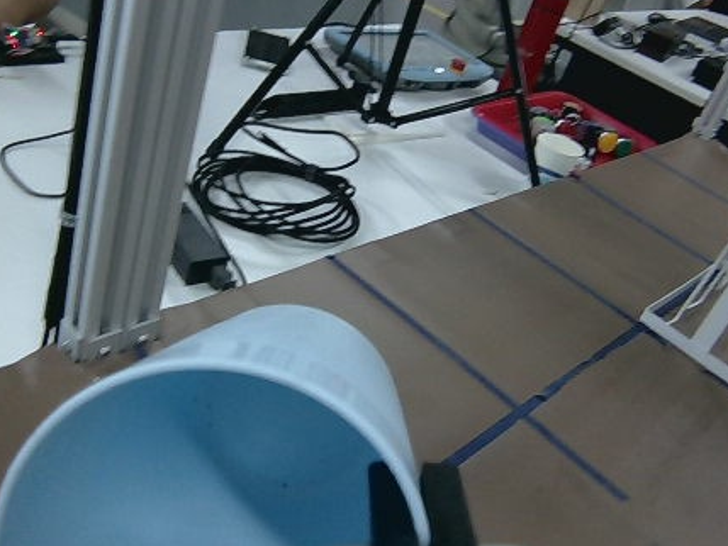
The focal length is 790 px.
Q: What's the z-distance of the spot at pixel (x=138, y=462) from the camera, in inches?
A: 7.8 inches
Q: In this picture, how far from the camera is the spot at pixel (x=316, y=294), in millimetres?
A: 714 millimetres
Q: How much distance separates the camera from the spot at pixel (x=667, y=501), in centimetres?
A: 62.6 centimetres
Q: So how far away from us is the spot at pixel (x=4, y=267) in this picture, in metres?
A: 0.743 metres
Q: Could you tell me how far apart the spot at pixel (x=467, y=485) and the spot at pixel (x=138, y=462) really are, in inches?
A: 16.4 inches
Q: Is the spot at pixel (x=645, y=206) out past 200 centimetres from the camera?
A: nope
